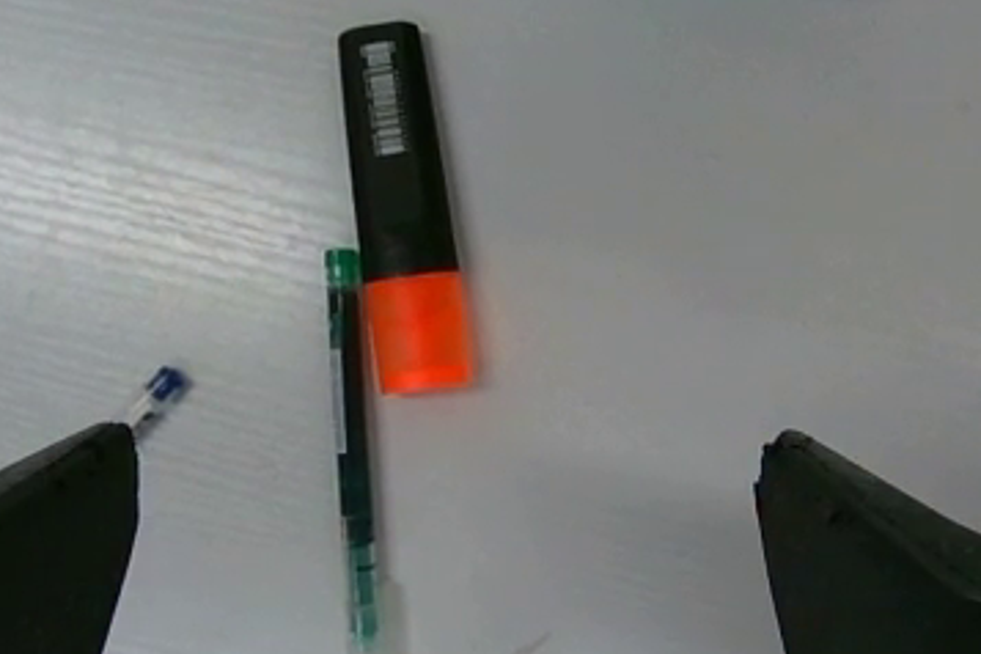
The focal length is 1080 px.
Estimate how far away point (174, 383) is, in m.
0.315
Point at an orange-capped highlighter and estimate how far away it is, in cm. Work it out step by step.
Position in the image: (416, 300)
Endpoints: (370, 29), (431, 392)
Span in pixels = √((431 − 370)² + (392 − 29)²) = 368 px
Physical span ≈ 10.4 cm
Depth = focal length × physical span ÷ span in pixels = 1080 × 10.4 ÷ 368 = 30.5 cm
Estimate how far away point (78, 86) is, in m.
0.321
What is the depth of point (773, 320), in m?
0.309
